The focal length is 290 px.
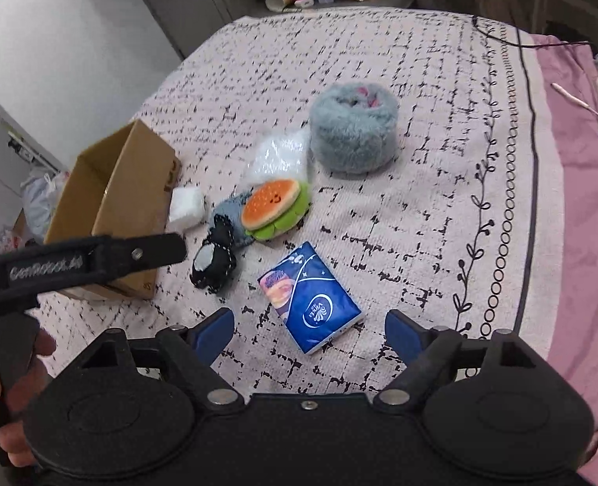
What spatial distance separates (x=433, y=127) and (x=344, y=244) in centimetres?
15.4

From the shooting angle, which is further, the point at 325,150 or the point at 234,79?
the point at 234,79

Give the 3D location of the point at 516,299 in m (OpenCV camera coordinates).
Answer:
(0.169, 0.044, 0.179)

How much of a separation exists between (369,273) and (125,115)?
1569mm

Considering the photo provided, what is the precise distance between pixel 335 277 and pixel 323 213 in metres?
0.06

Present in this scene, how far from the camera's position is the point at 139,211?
0.927ft

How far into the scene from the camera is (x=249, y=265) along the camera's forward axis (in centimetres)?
25.0

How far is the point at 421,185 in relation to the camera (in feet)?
0.75

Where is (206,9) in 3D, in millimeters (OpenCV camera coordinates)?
(-451, -1108, 1009)

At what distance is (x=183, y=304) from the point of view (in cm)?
26.1

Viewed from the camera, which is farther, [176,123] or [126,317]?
[176,123]

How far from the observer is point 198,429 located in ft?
0.15

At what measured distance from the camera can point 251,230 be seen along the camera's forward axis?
234mm

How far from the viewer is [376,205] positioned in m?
0.23

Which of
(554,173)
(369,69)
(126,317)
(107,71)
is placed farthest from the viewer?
(107,71)

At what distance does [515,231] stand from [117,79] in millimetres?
1658

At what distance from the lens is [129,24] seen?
3.290ft

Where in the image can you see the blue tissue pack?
(309, 297)
